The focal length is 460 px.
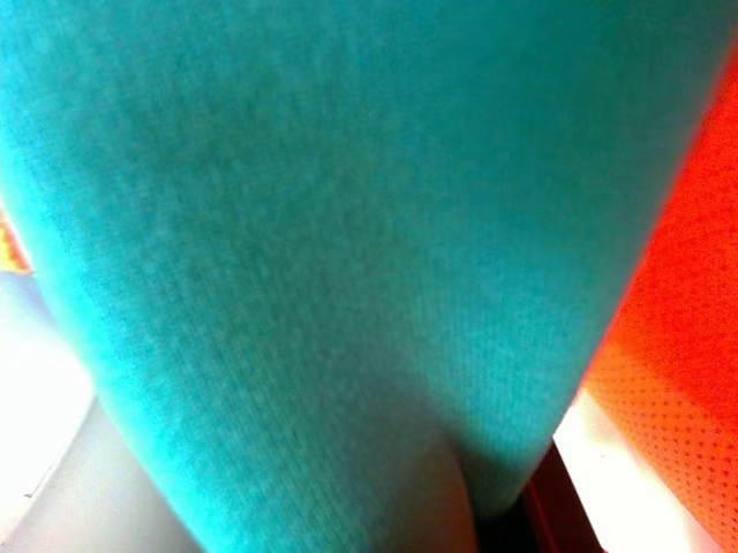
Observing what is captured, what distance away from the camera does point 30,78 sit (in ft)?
0.142

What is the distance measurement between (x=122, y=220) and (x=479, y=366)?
0.153 ft

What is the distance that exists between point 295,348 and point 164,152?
2.5cm

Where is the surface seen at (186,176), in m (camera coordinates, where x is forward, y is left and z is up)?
(0.047, 0.018, 0.010)

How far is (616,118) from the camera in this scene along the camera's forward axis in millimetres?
59

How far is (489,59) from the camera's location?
0.053 m

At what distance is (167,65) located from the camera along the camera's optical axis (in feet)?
0.150

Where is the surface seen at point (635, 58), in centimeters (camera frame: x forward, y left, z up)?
(5.7, -3.5, 2.8)

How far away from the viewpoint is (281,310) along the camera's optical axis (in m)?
0.050

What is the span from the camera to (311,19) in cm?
4.8

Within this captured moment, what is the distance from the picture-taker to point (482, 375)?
0.062 meters

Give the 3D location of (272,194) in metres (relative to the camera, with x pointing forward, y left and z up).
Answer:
(0.049, 0.010, 0.009)

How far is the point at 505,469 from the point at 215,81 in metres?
0.063

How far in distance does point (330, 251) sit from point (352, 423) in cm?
2.0

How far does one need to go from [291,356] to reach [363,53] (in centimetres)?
3.5

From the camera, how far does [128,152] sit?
0.150 ft

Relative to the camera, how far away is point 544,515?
0.204 ft
